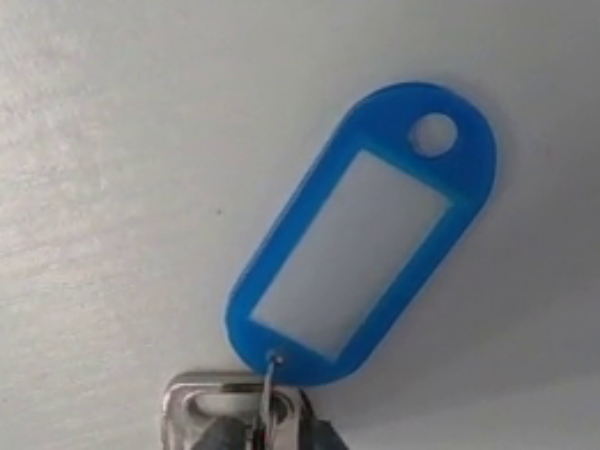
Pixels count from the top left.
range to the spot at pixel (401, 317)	14 cm
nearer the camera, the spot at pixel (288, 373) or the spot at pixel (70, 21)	the spot at pixel (70, 21)
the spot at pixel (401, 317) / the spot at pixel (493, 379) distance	2 cm
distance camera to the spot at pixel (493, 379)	15 cm
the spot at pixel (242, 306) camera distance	14 cm
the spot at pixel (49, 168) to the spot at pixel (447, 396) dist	7 cm
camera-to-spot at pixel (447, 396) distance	15 cm
